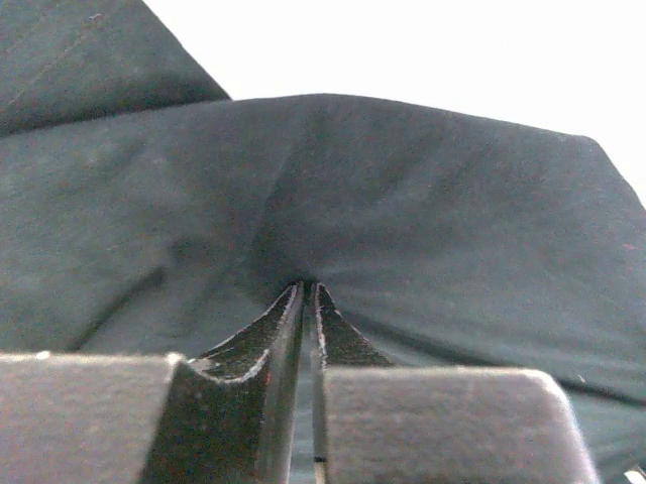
Q1. Which is closer: the surface at 544,359, the surface at 368,177?
A1. the surface at 368,177

Q2. Which has the lower depth value, the surface at 413,336 or the surface at 588,87?
A2. the surface at 588,87

Q3. Can you measure the surface at 255,187 to the surface at 545,79?
A3. 10.1 cm

Q4. Which is further off, the surface at 419,173 or the surface at 545,79?
A4. the surface at 419,173

Q5. Looking at this photo, what's the depth of the surface at 255,187?
A5. 14.2 cm

Q6. The surface at 413,336 is how far from the surface at 419,173?
A6. 8.2 cm

